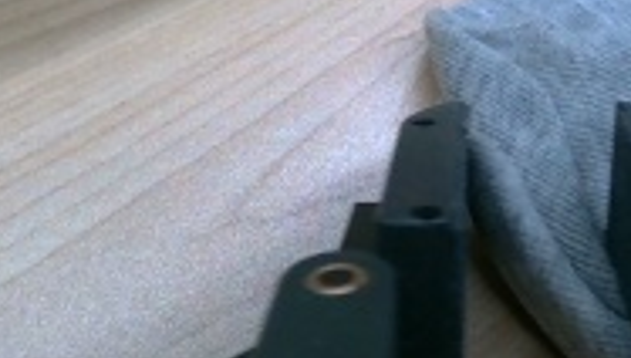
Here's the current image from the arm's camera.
Input: How far back from the lens is the spot at pixel [234, 8], in centimeters? A rough figure will do. Reply in plain English.
Output: About 13 cm from the camera.
Input: What depth would a depth sensor at the camera report for the spot at pixel [609, 329], in centimeters? A rough figure will do. Reply in plain English.
Output: Maybe 9 cm.
Input: Would you say the spot at pixel [92, 248] sits under 27 cm away from the camera?
Output: Yes
Input: What is the depth value of the spot at pixel [480, 25], in centimeters? A rough figure will do. Reply in plain English.
Output: I'd say 12 cm.
Input: Checking: how far is the spot at pixel [143, 130] from my camera right now, in centimeters? A rough figure will do. Reply in plain English.
Output: Looks like 12 cm.
Input: What is the distance between the spot at pixel [143, 130] and the spot at pixel [129, 265], measured point to point, in centimeters? A rough figure will do. Reply in plain English.
Output: Looks like 2 cm.
Input: What depth would a depth sensor at the camera report for the spot at pixel [129, 265], in centimeters? A rough figure will do. Reply in plain English.
Output: It's 11 cm away.
